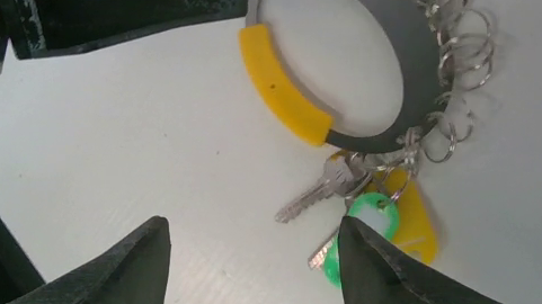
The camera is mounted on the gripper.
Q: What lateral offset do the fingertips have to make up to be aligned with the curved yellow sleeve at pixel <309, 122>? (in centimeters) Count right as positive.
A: 2.8
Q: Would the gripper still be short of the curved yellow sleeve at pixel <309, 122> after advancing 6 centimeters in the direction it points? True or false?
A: True.
